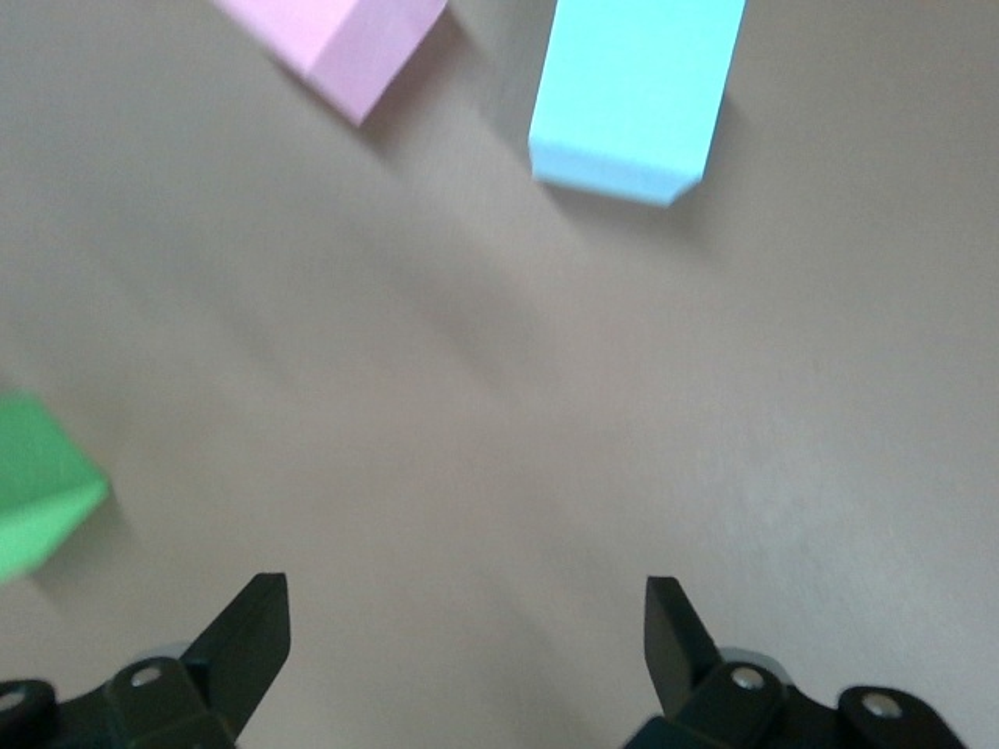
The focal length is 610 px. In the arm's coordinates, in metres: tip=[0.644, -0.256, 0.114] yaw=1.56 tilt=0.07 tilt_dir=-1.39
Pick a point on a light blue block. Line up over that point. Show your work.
Light blue block: pixel (636, 69)
Where the gripper would land: (500, 489)
Error right in the image: about 0.053 m
Error up in the image: about 0.160 m
Image right, in the arm's axes = (cos(yaw), sin(yaw)) = (cos(1.56), sin(1.56)) = (0.011, 1.000)
Image up, in the arm's axes = (-sin(yaw), cos(yaw)) = (-1.000, 0.011)
Move = error right * image right + error up * image up = 0.053 * (0.011, 1.000) + 0.160 * (-1.000, 0.011) = (-0.159, 0.055) m
Target = tip + move = (0.644, -0.256) + (-0.159, 0.055) = (0.485, -0.201) m
Length of the move = sqrt((-0.159)^2 + 0.055^2) = 0.168 m
Lined up before the move (within 0.02 m)? 0.168 >= 0.02, so no
